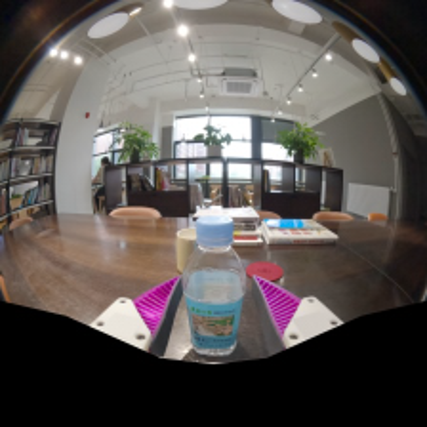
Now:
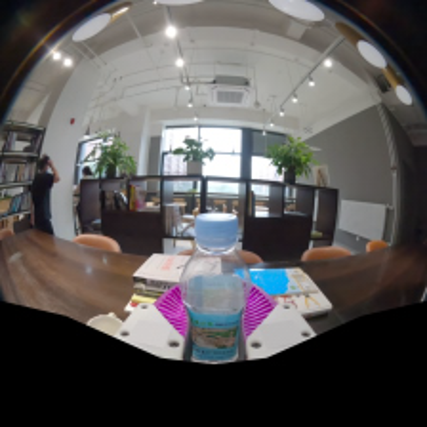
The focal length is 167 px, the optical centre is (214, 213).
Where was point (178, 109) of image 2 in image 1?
[188, 100]
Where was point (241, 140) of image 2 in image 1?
[251, 127]
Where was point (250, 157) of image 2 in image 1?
[260, 143]
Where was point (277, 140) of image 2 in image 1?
[285, 126]
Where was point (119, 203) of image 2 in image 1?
[145, 184]
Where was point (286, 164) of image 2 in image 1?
[296, 147]
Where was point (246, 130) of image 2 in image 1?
[256, 118]
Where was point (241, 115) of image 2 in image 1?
[249, 103]
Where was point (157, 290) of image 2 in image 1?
hidden
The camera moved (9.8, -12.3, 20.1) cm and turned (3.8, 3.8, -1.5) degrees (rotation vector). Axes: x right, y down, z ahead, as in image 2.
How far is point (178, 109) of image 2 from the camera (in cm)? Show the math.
Match in image 1: (188, 100)
Lens distortion: too large to triangulate
Depth by eye ≈ 534.3 cm
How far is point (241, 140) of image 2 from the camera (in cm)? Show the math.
Match in image 1: (251, 127)
Lens distortion: too large to triangulate
Depth by eye ≈ 588.4 cm
